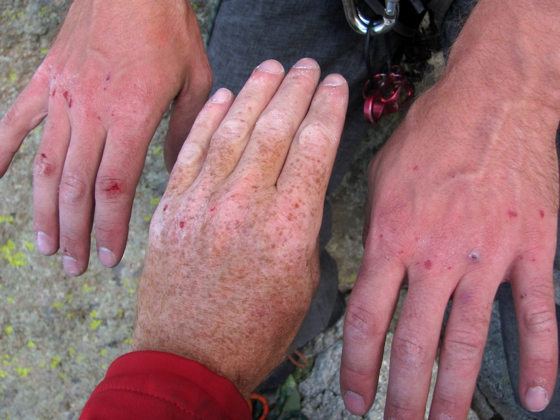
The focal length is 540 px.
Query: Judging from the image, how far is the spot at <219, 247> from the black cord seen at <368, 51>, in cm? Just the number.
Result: 20.6
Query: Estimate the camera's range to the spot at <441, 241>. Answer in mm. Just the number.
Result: 324
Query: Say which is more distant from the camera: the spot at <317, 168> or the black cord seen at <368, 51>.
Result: black cord seen at <368, 51>
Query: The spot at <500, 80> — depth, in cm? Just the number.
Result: 34.8
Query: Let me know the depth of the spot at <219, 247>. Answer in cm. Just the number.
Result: 32.2
